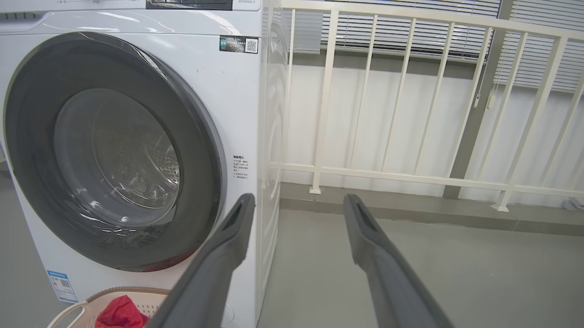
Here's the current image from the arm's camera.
The railing at pixel x=326, y=90 lies at roughly 1.15 meters from the camera.
In this image, the depth of point x=521, y=262 is roughly 0.89 meters.
Measured from the camera, point x=352, y=74 is 1.20 meters away.
